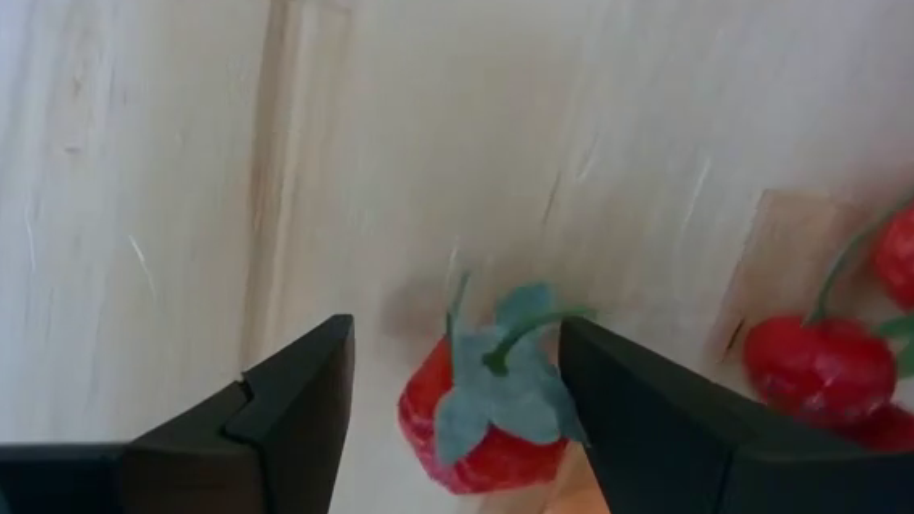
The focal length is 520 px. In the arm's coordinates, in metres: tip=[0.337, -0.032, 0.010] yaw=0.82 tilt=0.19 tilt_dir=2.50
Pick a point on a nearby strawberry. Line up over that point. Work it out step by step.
Nearby strawberry: at (486, 419)
Spot straight below the gripper: (458, 337)
Gap right in the image ≈ 0.005 m
Gap up in the image ≈ -0.011 m
Image right, in the arm's axes = (cos(yaw), sin(yaw)) = (cos(0.82), sin(0.82)) = (0.682, 0.731)
Image up, in the arm's axes = (-sin(yaw), cos(yaw)) = (-0.731, 0.682)
Move = gap right · image right + gap up · image up = 0.005 · (0.682, 0.731) + (-0.011) · (-0.731, 0.682) = (0.011, -0.004) m
Target = tip + move = (0.337, -0.032) + (0.011, -0.004) = (0.348, -0.036) m
Length of the move = √(0.011² + (-0.004)²) = 0.012 m
Already lined up (within 0.02 m)? 0.012 < 0.02, so yes
